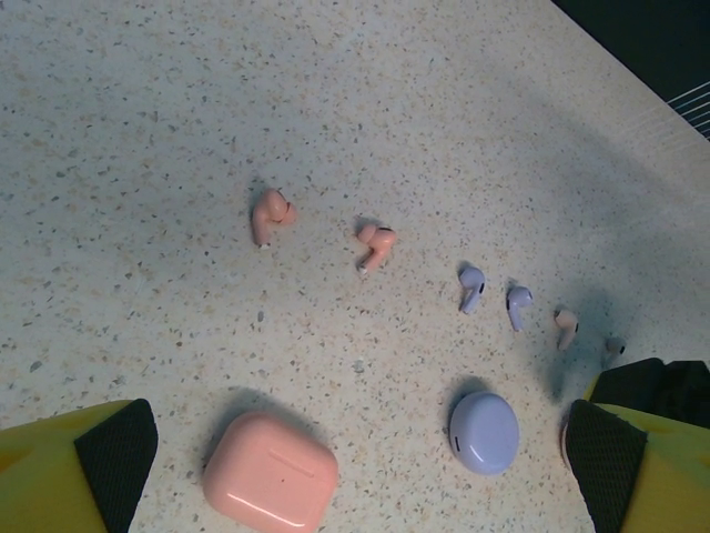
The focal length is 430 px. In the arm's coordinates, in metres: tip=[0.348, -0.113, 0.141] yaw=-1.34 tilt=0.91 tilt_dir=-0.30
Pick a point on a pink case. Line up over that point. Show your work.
Pink case: at (271, 473)
Going straight down, the gripper lands at: (207, 403)
Offset right in the picture ≈ 0.025 m
Offset up in the picture ≈ -0.029 m
Picture right, in the arm's axes = (cos(yaw), sin(yaw)) = (cos(-1.34), sin(-1.34)) = (0.229, -0.973)
Picture up, in the arm's axes = (-sin(yaw), cos(yaw)) = (0.973, 0.229)
Move = offset right × picture right + offset up × picture up = 0.025 × (0.229, -0.973) + (-0.029) × (0.973, 0.229) = (-0.022, -0.031) m
Goal = tip + move = (0.348, -0.113) + (-0.022, -0.031) = (0.326, -0.144) m
Length of the move = √((-0.022)² + (-0.031)²) = 0.038 m
Lined up to begin with (within 0.02 m)? 0.038 ≥ 0.02, so no
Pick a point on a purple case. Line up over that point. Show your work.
Purple case: at (484, 430)
Going straight down, the gripper lands at: (207, 403)
Offset right in the picture ≈ 0.158 m
Offset up in the picture ≈ -0.017 m
Picture right, in the arm's axes = (cos(yaw), sin(yaw)) = (cos(-1.34), sin(-1.34)) = (0.229, -0.973)
Picture up, in the arm's axes = (-sin(yaw), cos(yaw)) = (0.973, 0.229)
Move = offset right × picture right + offset up × picture up = 0.158 × (0.229, -0.973) + (-0.017) × (0.973, 0.229) = (0.020, -0.158) m
Goal = tip + move = (0.348, -0.113) + (0.020, -0.158) = (0.368, -0.271) m
Length of the move = √(0.020² + (-0.158)²) = 0.159 m
Lined up to begin with (within 0.02 m)? 0.159 ≥ 0.02, so no
